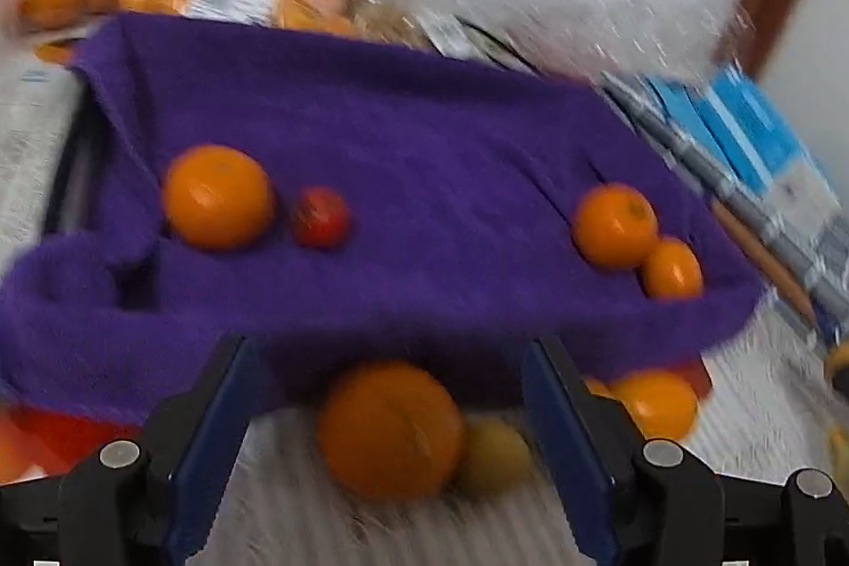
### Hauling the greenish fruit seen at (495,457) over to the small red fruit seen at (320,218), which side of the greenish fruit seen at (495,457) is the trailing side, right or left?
right

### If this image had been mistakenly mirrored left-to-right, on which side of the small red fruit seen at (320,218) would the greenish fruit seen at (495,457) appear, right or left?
left

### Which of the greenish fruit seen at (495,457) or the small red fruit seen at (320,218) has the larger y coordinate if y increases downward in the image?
the greenish fruit

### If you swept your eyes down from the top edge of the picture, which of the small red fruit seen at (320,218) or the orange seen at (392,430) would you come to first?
the small red fruit

